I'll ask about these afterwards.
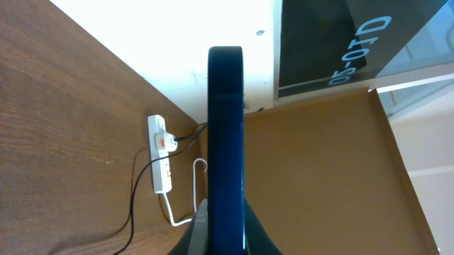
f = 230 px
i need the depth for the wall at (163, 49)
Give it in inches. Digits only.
20.9
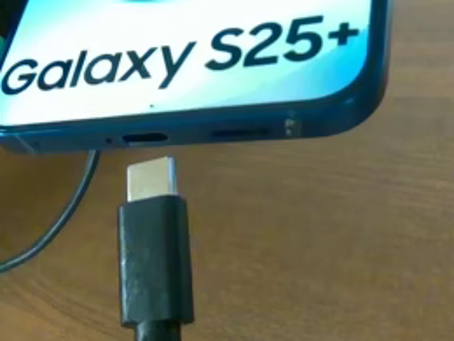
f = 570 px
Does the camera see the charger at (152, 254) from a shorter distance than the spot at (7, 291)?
yes
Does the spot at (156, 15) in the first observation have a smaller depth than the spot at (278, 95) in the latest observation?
no
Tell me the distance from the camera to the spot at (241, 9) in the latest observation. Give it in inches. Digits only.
3.8
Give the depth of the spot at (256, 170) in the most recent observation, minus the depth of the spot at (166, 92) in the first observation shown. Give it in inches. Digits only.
-9.6
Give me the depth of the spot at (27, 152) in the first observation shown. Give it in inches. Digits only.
11.4
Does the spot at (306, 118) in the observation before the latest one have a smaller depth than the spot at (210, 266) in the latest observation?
no
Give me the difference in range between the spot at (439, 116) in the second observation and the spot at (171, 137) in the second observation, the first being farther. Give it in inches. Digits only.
13.9
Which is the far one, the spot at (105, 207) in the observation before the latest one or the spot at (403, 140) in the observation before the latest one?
spot at (403, 140) in the observation before the latest one
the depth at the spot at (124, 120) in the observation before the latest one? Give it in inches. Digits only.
20.0
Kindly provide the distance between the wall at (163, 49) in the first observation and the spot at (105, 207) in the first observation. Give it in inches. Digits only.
14.0
